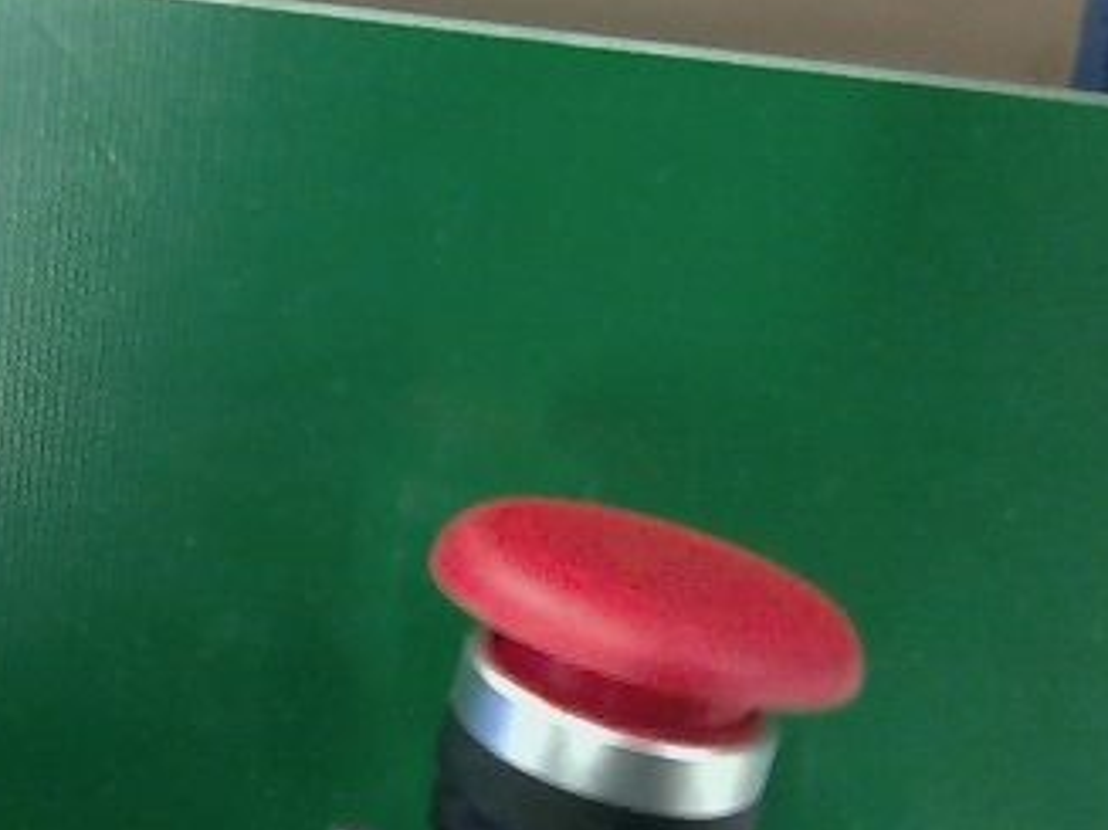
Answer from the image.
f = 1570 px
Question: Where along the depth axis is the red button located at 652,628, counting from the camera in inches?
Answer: 5.3

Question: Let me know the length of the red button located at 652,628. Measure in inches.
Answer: 1.6

